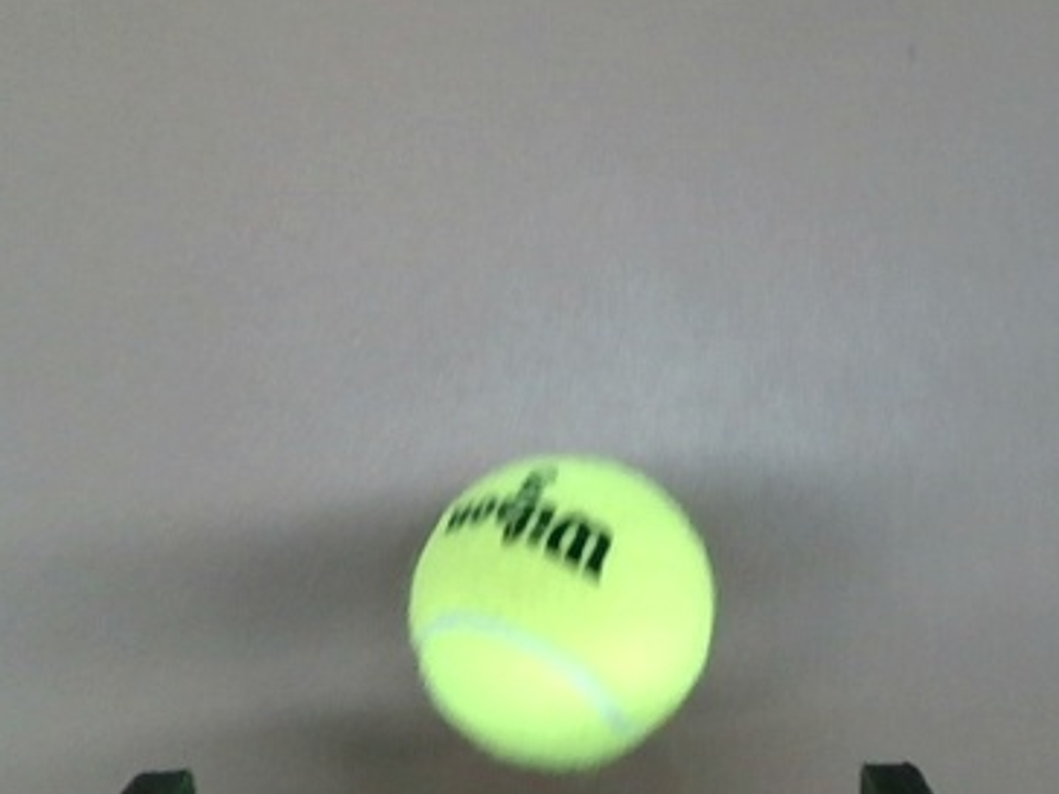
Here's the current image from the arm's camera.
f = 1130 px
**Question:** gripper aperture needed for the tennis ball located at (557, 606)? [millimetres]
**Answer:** roughly 72 mm

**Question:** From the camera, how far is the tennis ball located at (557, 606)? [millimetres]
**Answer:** Maybe 240 mm.

